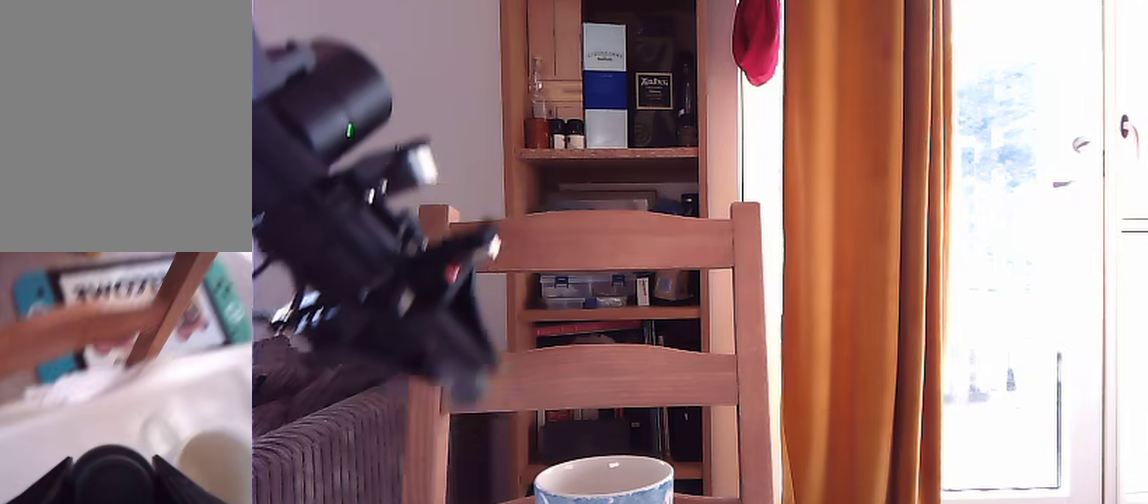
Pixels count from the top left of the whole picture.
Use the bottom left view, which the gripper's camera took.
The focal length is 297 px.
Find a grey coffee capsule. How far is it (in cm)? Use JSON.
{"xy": [113, 495], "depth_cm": 10.5}
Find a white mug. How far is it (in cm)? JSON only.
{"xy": [221, 470], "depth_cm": 26.4}
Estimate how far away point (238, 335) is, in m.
0.317
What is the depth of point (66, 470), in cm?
11.6
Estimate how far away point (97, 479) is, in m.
0.106
